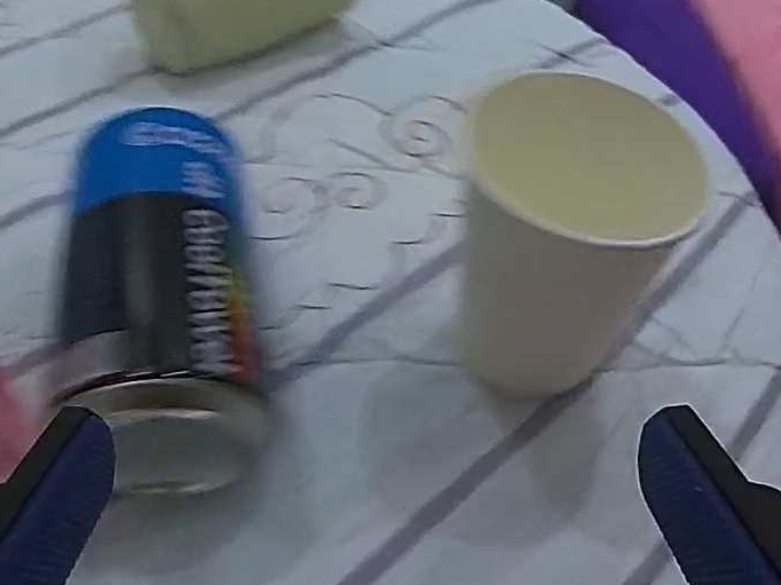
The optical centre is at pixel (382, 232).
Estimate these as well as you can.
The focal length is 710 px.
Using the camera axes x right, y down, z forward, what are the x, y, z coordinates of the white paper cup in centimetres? (5.8, -0.9, 18.4)
